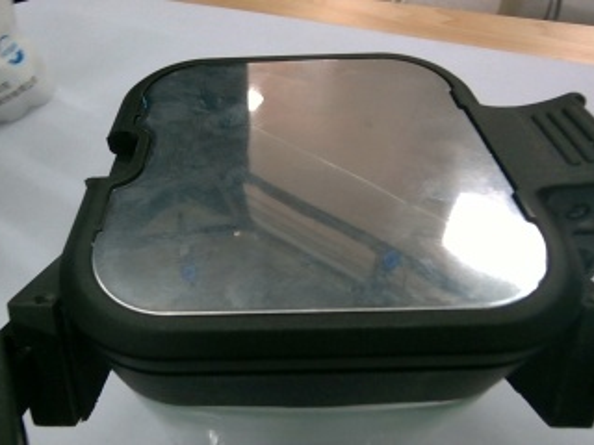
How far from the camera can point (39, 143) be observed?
25.6 cm

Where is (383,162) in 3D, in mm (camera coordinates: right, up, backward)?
(16, 12, -80)

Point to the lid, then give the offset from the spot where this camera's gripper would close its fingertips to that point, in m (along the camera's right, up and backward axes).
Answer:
(314, 186), offset (0.005, 0.013, 0.037)

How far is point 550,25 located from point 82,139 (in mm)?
371

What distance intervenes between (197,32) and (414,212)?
32.8cm

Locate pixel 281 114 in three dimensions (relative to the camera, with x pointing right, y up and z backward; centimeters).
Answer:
(-0.4, 2.4, -8.8)

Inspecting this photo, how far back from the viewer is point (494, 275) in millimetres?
64

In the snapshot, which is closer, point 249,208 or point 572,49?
point 249,208

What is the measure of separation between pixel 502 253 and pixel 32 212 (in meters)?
0.238

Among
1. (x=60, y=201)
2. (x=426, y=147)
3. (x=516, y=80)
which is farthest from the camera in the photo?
(x=516, y=80)

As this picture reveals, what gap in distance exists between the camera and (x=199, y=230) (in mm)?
67

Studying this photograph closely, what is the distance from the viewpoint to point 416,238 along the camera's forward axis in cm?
6.9

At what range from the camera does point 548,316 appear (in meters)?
0.061

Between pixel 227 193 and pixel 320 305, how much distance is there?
2.7 cm

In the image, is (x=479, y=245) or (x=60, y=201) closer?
(x=479, y=245)

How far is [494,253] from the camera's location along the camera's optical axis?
0.220 feet

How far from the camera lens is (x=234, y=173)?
0.250ft

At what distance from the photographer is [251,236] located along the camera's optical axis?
0.220ft
